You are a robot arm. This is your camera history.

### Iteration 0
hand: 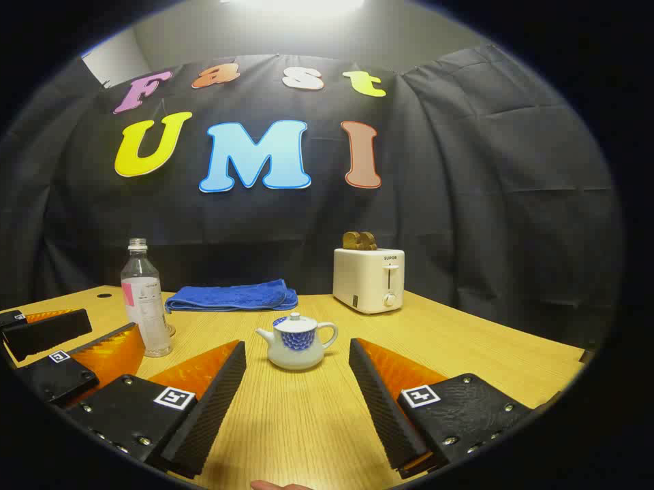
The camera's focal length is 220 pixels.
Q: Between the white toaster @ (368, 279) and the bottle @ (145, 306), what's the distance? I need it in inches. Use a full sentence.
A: A straight line from the white toaster @ (368, 279) to the bottle @ (145, 306) would be 16.8 inches long.
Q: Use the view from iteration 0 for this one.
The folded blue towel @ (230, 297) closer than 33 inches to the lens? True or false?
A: True
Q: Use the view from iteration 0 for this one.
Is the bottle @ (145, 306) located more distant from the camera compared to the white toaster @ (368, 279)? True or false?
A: False

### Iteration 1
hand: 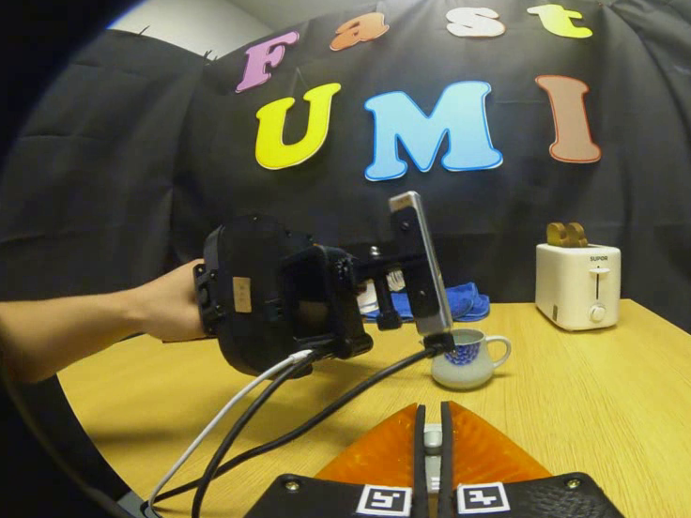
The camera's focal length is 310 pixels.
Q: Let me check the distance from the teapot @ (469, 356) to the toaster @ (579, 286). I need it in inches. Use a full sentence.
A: The 3D distance between the teapot @ (469, 356) and the toaster @ (579, 286) comes to 10.4 inches.
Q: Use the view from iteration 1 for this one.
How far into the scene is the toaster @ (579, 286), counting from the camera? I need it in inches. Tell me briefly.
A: The depth of the toaster @ (579, 286) is 14.7 inches.
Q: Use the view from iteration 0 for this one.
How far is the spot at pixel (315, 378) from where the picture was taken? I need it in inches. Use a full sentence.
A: Measured from the camera, the spot at pixel (315, 378) is 9.0 inches away.
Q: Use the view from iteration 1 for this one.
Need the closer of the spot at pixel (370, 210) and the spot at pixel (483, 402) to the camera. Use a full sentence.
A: Comparing how far the spot at pixel (370, 210) and the spot at pixel (483, 402) are from the camera, the nearer is the spot at pixel (483, 402).
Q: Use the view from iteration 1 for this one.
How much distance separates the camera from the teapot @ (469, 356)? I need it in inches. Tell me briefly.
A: The teapot @ (469, 356) lies at roughly 11.7 inches from the camera.
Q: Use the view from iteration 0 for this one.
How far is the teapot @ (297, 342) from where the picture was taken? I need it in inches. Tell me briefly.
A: The teapot @ (297, 342) sits 9.4 inches from the camera.
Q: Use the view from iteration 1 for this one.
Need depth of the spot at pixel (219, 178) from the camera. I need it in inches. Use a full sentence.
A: The spot at pixel (219, 178) lies at roughly 36.6 inches from the camera.
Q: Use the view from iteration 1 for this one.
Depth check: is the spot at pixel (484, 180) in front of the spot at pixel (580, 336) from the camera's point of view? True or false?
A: False
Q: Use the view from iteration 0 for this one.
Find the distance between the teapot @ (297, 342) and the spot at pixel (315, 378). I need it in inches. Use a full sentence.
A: A straight line from the teapot @ (297, 342) to the spot at pixel (315, 378) would be 2.5 inches long.
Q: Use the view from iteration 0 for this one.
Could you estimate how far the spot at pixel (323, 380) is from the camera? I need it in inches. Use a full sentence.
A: The distance from the camera to the spot at pixel (323, 380) is 8.9 inches.
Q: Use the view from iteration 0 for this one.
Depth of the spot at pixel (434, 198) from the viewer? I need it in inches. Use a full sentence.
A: The range from the camera to the spot at pixel (434, 198) is 29.9 inches.
